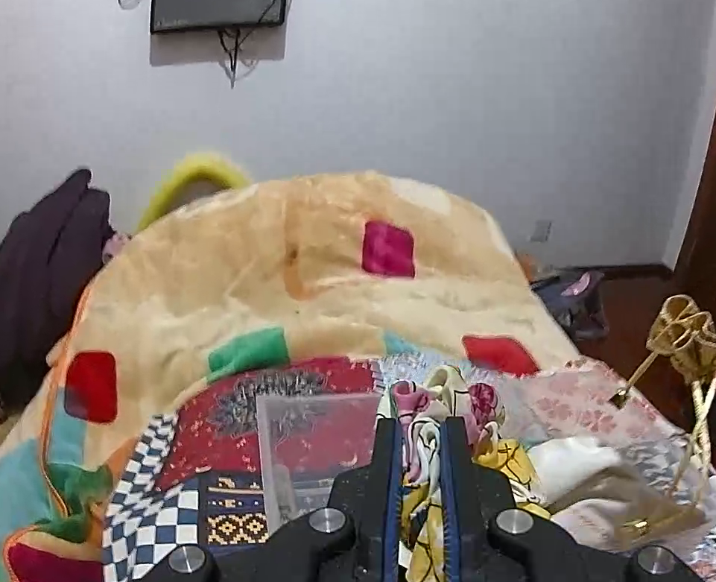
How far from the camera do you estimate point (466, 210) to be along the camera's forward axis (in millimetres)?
814

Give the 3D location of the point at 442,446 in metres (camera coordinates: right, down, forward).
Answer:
(0.020, 0.039, 0.108)

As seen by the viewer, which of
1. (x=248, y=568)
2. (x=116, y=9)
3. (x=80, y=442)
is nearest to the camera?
(x=248, y=568)

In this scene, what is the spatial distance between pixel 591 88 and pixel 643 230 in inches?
31.78

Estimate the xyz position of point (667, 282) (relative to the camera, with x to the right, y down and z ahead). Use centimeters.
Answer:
(159.5, -6.3, 198.9)

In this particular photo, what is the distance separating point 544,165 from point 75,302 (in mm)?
1608

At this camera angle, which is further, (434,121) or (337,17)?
(434,121)

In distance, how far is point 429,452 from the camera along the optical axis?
113mm

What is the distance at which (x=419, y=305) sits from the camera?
23.94 inches

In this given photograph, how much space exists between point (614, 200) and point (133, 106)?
191.6cm

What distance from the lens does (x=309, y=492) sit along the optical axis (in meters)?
0.287

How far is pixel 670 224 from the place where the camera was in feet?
6.295

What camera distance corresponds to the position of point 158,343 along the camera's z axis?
1.804ft

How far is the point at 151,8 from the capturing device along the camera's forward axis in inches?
40.52

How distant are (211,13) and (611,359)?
169.9cm

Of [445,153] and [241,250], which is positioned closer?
[241,250]

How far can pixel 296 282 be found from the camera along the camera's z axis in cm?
63.8

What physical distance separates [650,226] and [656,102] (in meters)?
0.630

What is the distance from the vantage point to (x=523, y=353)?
0.559 m

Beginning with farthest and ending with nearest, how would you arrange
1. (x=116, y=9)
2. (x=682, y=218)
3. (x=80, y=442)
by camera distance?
(x=682, y=218)
(x=116, y=9)
(x=80, y=442)

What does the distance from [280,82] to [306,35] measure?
166 millimetres

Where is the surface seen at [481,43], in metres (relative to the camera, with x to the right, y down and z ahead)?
(0.387, -0.844, 1.345)

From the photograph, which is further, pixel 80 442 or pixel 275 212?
pixel 275 212
